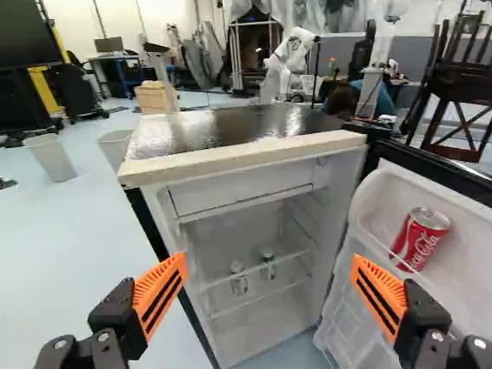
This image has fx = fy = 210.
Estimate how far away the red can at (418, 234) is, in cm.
34.2
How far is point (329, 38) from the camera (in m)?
2.628
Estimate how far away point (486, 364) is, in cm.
8.8
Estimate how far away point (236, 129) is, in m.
0.442
